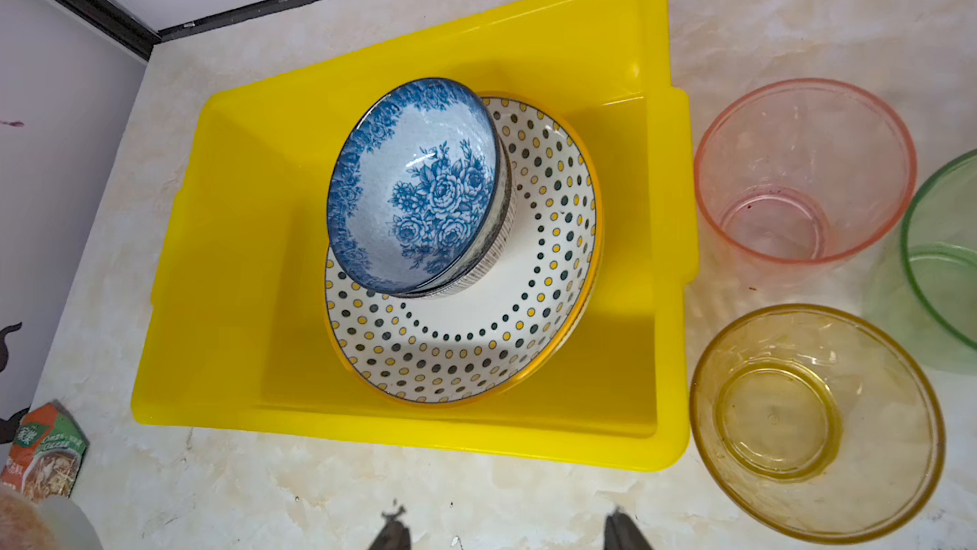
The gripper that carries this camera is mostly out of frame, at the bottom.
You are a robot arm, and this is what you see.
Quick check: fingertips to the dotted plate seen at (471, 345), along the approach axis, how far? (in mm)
187

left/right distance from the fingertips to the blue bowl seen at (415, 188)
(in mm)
55 to the left

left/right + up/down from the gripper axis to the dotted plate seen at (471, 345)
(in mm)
18 to the left and 82 down

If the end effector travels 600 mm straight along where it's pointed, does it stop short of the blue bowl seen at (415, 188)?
nope

